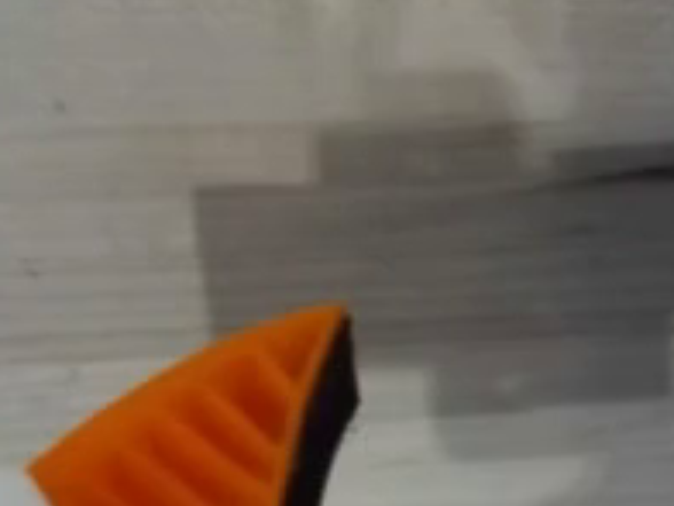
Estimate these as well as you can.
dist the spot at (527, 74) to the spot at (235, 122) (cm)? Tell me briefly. roughly 5.1 cm
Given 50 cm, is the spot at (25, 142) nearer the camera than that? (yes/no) yes
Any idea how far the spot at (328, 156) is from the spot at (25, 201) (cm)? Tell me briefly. Approximately 5.3 cm.
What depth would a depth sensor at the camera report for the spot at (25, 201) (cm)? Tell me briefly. About 23.7 cm from the camera.
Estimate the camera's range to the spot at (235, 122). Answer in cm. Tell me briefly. The spot at (235, 122) sits about 22.8 cm away.
